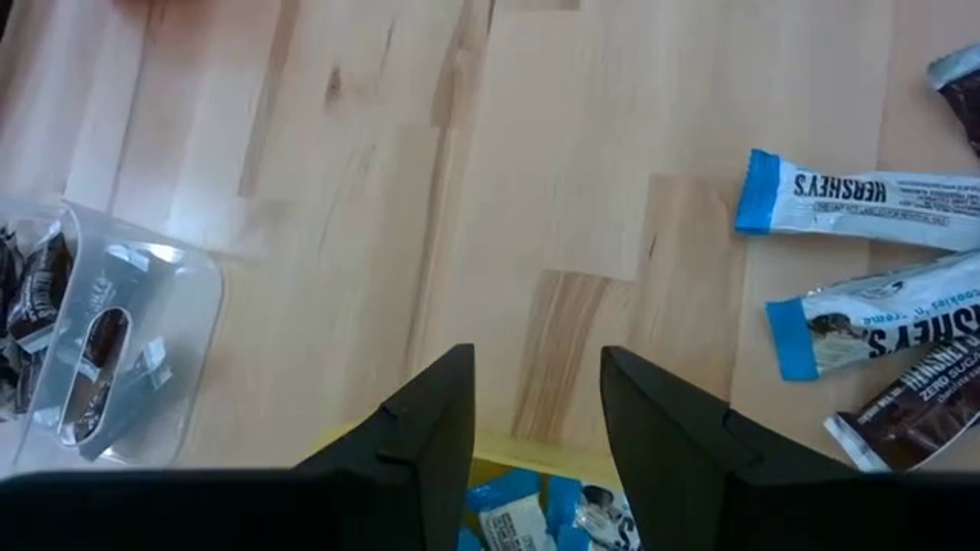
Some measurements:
* **the dark brown candy bar at x=924, y=410 relative to gripper:** 5.6 inches right / 1.9 inches down / 2.0 inches forward
